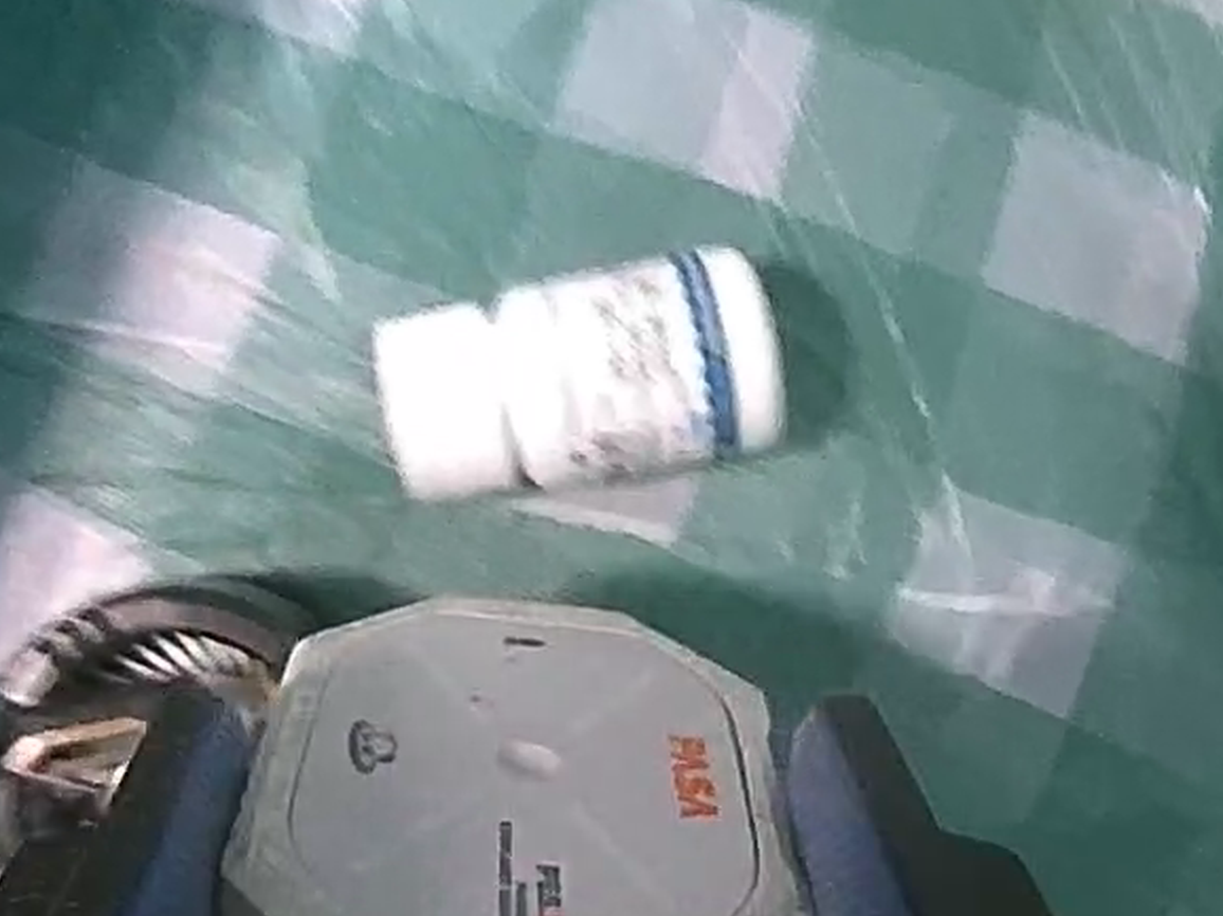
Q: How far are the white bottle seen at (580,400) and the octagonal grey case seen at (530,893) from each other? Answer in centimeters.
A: 7.1 centimeters
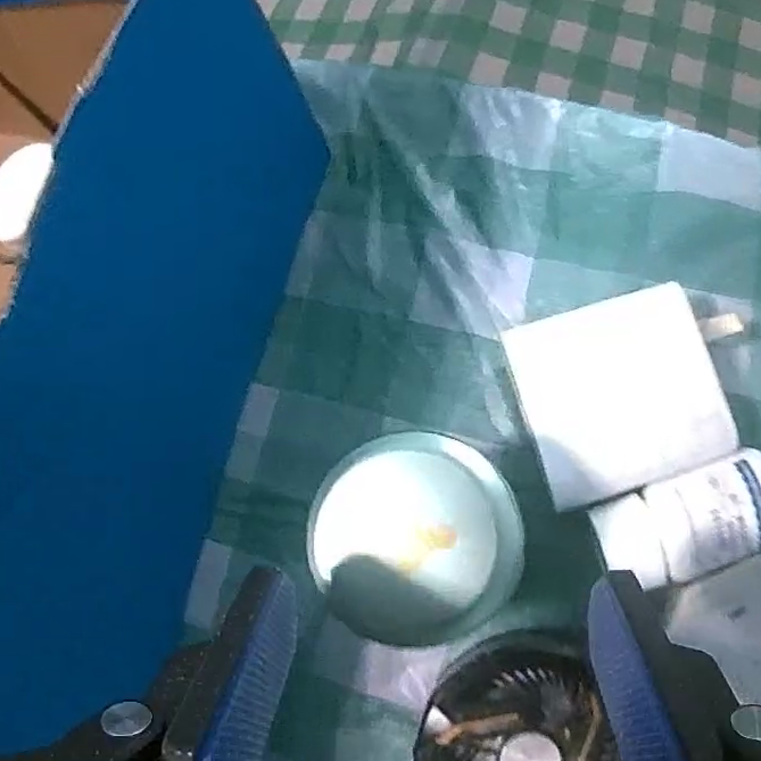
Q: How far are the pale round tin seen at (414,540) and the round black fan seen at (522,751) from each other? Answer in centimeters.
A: 6.6 centimeters
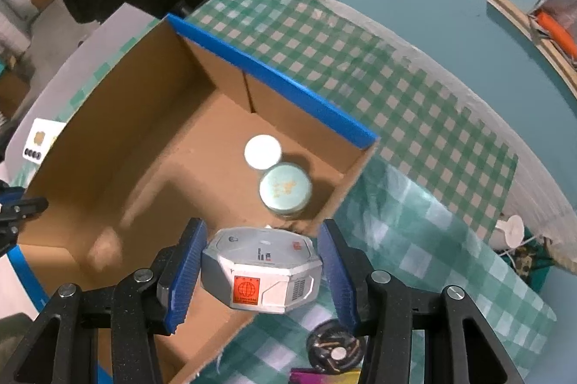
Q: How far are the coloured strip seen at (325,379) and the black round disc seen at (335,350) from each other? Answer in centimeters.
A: 4.8 centimeters
